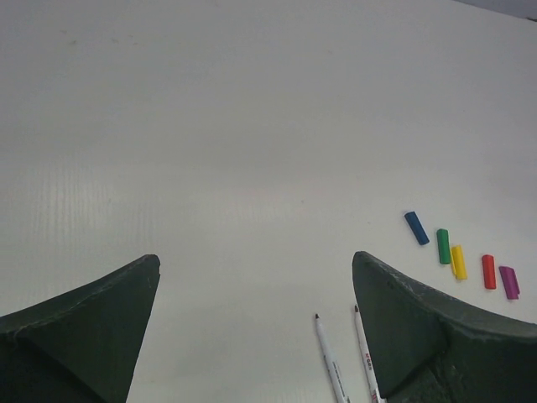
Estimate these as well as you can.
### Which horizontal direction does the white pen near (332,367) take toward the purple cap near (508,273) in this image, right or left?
Right

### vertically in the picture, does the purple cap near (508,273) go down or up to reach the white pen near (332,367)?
Down

